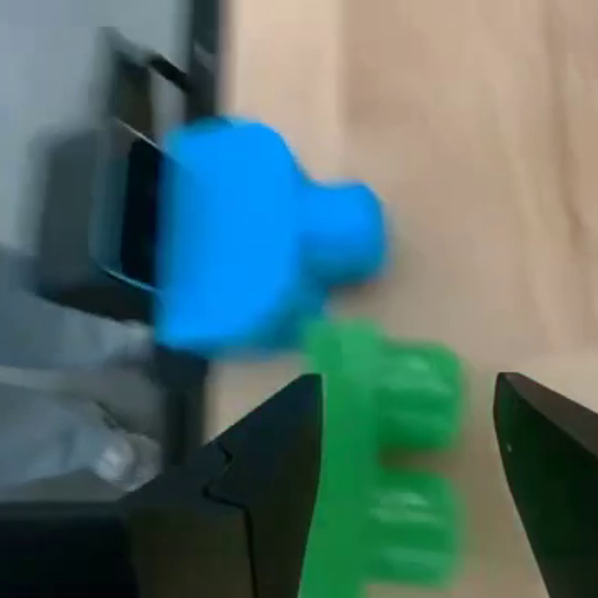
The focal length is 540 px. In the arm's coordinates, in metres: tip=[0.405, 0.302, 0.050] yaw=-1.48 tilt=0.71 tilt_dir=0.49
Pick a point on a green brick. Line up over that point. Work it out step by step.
Green brick: pixel (384, 436)
Spot straight below the gripper: (425, 403)
Offset right in the image ≈ -0.010 m
Offset up in the image ≈ -0.007 m
Image right, in the arm's axes = (cos(yaw), sin(yaw)) = (cos(-1.48), sin(-1.48)) = (0.091, -0.996)
Image up, in the arm's axes = (-sin(yaw), cos(yaw)) = (0.996, 0.091)
Move = offset right * image right + offset up * image up = -0.010 * (0.091, -0.996) + (-0.007) * (0.996, 0.091) = (-0.008, 0.009) m
New position = tip + move = (0.405, 0.302) + (-0.008, 0.009) = (0.397, 0.311) m
Length of the move = sqrt((-0.008)^2 + 0.009^2) = 0.012 m
Lined up already (within 0.02 m)? 0.012 < 0.02, so yes
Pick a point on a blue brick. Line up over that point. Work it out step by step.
Blue brick: pixel (238, 233)
Spot straight below the gripper: (425, 403)
Offset right in the image ≈ -0.045 m
Offset up in the image ≈ 0.043 m
Image right, in the arm's axes = (cos(yaw), sin(yaw)) = (cos(-1.48), sin(-1.48)) = (0.091, -0.996)
Image up, in the arm's axes = (-sin(yaw), cos(yaw)) = (0.996, 0.091)
Move = offset right * image right + offset up * image up = -0.045 * (0.091, -0.996) + 0.043 * (0.996, 0.091) = (0.039, 0.049) m
New position = tip + move = (0.405, 0.302) + (0.039, 0.049) = (0.444, 0.351) m
Length of the move = sqrt(0.039^2 + 0.049^2) = 0.063 m
Lined up already (within 0.02 m)? 0.063 >= 0.02, so no
